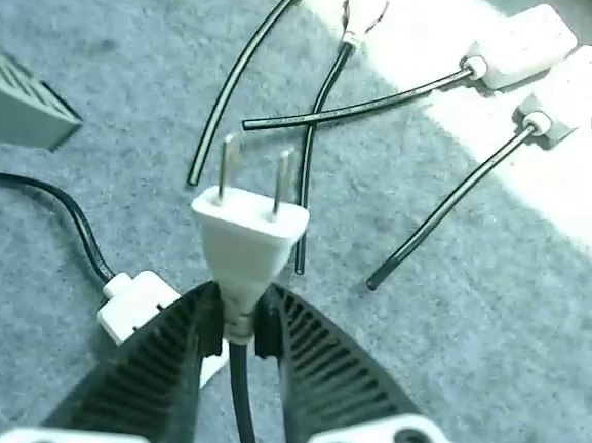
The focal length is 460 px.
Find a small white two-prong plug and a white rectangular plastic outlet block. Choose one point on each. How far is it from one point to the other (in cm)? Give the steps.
Small white two-prong plug: at (250, 229), depth: about 10.3 cm
White rectangular plastic outlet block: at (534, 39), depth: about 23.8 cm
Offset across the image: about 16.5 cm
Depth offset = 23.8 - 10.3 = 13.5 cm
Total distance = sqrt(offset across the image^2 + depth offset^2) = sqrt(16.5^2 + 13.5^2) = 21.3 cm
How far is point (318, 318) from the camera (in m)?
0.110
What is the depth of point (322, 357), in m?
0.097
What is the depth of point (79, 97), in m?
0.223
